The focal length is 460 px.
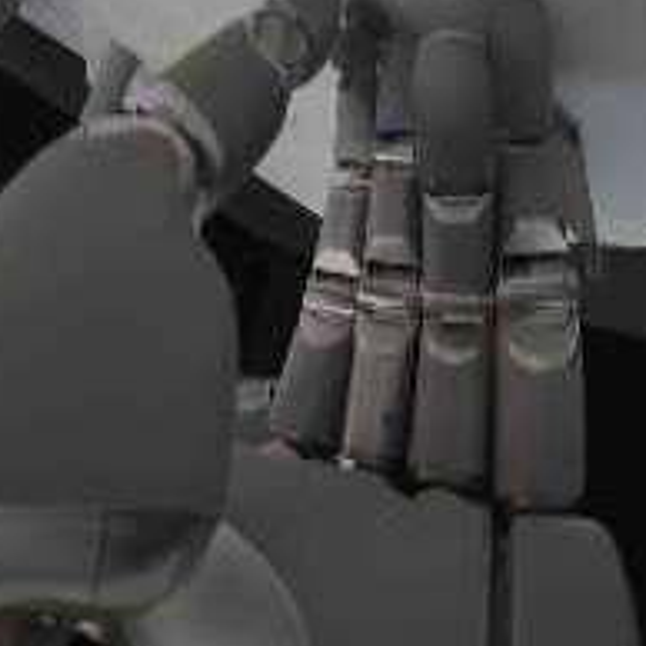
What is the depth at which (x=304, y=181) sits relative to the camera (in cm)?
30.7

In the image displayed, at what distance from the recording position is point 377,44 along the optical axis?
0.115m

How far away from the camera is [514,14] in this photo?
0.084 m

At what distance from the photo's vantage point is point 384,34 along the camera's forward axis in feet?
0.381

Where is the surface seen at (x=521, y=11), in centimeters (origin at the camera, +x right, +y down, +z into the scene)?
(4.5, -5.1, 8.3)

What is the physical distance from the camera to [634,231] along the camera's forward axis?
0.500 feet

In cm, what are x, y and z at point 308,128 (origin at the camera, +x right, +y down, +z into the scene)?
(-0.6, -7.5, 20.8)

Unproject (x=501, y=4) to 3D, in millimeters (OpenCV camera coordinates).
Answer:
(42, -54, 86)

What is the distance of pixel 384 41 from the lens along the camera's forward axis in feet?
0.380

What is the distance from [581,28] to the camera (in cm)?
8.4

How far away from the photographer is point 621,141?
11.1cm

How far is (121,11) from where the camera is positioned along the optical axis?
0.151 m
